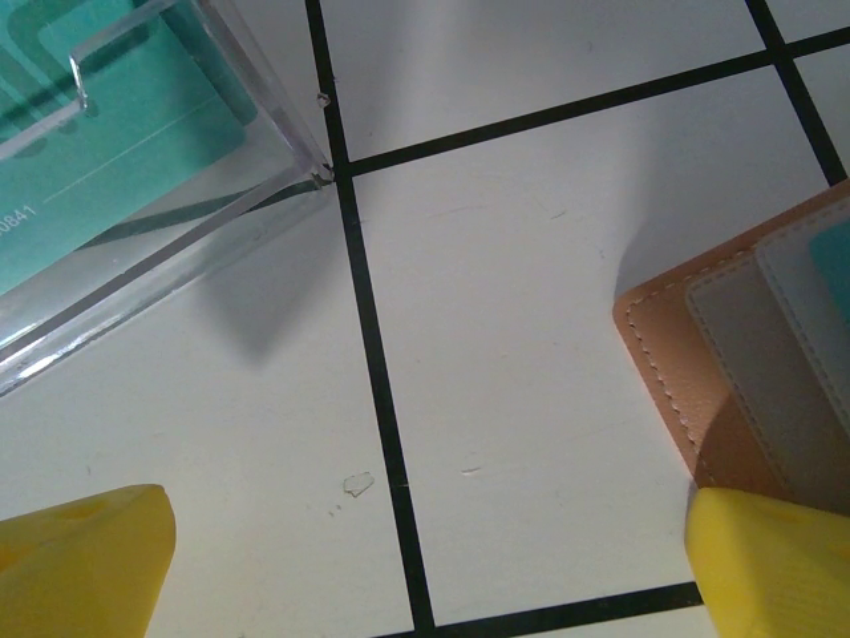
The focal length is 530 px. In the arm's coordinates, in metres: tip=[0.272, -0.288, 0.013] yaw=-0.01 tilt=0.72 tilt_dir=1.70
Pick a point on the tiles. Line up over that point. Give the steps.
Tiles: pixel (531, 266)
Spot straight below the gripper: (435, 508)
Error right in the image ≈ 0.021 m
Error up in the image ≈ 0.048 m
Image right, in the arm's axes = (cos(yaw), sin(yaw)) = (cos(-0.01), sin(-0.01)) = (1.000, -0.010)
Image up, in the arm's axes = (-sin(yaw), cos(yaw)) = (0.010, 1.000)
Move = error right * image right + error up * image up = 0.021 * (1.000, -0.010) + 0.048 * (0.010, 1.000) = (0.021, 0.048) m
Target = tip + move = (0.272, -0.288) + (0.021, 0.048) = (0.293, -0.240) m
Distance to move = sqrt(0.021^2 + 0.048^2) = 0.052 m
Lined up before moving (within 0.02 m)? 0.052 >= 0.02, so no
